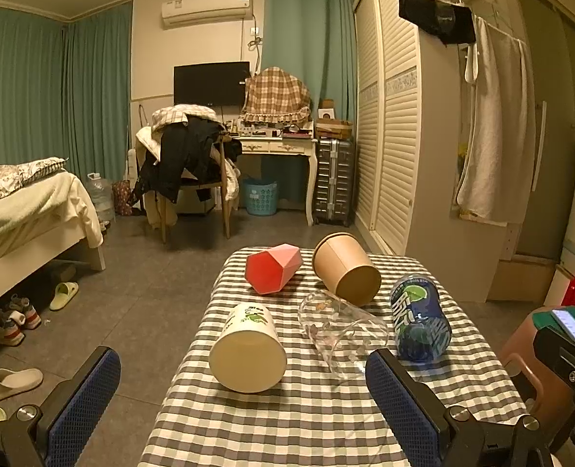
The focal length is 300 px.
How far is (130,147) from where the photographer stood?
9.243 ft

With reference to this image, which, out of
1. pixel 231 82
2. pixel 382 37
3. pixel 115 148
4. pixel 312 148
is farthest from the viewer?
pixel 115 148

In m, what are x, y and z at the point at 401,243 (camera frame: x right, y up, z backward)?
(0.593, -0.042, -1.467)

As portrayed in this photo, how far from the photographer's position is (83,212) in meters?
1.271

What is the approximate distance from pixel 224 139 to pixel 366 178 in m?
1.132

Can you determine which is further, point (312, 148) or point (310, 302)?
point (312, 148)

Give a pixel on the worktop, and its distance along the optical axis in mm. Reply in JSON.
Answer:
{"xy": [302, 457], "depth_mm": 189}

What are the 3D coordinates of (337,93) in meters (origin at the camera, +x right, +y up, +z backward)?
(0.492, 1.294, -2.534)

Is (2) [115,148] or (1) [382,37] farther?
(2) [115,148]

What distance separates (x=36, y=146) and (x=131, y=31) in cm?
163.2

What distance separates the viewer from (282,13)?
2299mm

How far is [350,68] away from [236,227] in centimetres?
180.5

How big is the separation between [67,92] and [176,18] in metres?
1.595

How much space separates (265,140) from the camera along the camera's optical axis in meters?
2.319

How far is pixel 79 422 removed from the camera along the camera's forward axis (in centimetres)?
5.9

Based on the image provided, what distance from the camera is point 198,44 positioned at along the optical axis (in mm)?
2425

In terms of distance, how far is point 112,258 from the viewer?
167.8cm

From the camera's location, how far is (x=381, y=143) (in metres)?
1.908
